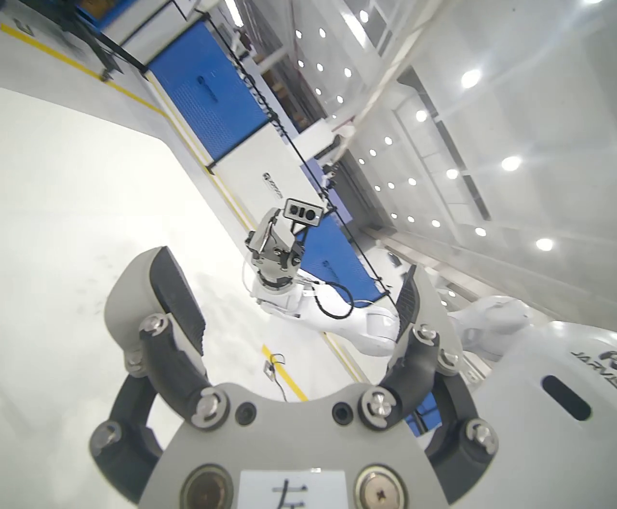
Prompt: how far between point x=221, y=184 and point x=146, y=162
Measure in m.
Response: 2.756 m

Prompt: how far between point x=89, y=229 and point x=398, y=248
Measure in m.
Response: 7.512 m

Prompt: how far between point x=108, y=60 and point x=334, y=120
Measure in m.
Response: 5.302 m

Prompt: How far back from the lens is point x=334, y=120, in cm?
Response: 614.4 cm

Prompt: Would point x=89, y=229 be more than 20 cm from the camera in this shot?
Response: yes

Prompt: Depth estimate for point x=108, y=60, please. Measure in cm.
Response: 198.2 cm

